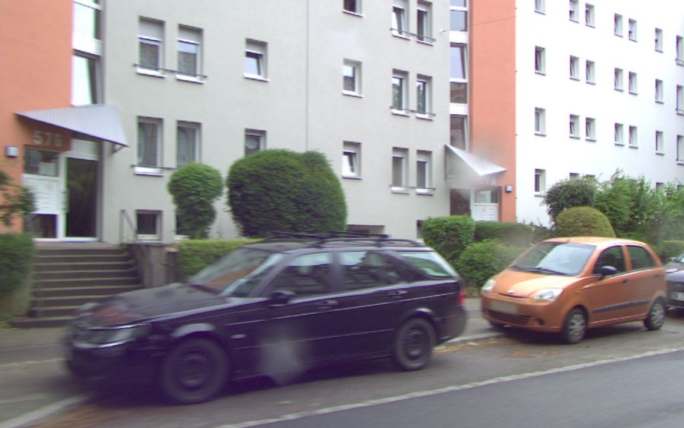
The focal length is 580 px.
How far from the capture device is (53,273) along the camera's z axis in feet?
37.9

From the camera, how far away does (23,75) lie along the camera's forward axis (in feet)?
43.6

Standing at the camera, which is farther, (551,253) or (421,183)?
(421,183)

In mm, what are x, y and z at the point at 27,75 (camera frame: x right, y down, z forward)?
(-7520, -3177, 13352)

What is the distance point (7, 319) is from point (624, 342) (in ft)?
32.2

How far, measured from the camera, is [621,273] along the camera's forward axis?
31.4 ft

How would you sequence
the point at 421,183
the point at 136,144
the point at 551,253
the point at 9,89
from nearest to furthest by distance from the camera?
the point at 551,253, the point at 9,89, the point at 136,144, the point at 421,183

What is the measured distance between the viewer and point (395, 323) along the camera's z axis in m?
6.67

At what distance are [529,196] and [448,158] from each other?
6.69m

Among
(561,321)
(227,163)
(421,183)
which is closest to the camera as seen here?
(561,321)

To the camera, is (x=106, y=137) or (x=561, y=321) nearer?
(x=561, y=321)

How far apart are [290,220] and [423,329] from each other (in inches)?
291

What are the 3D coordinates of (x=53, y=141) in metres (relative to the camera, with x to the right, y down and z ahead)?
(-7.12, -1.71, 13.78)

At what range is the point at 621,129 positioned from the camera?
101 ft

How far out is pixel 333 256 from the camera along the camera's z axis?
6.23m

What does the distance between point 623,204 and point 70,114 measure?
801 inches

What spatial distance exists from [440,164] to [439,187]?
0.84 metres

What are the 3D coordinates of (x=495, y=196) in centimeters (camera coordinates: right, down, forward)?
(585, -65, 2292)

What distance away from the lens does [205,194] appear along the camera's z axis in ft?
43.9

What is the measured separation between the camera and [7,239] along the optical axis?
397 inches

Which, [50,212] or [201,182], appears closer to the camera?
[201,182]

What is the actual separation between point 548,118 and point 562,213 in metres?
8.16

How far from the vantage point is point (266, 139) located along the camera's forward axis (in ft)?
58.4
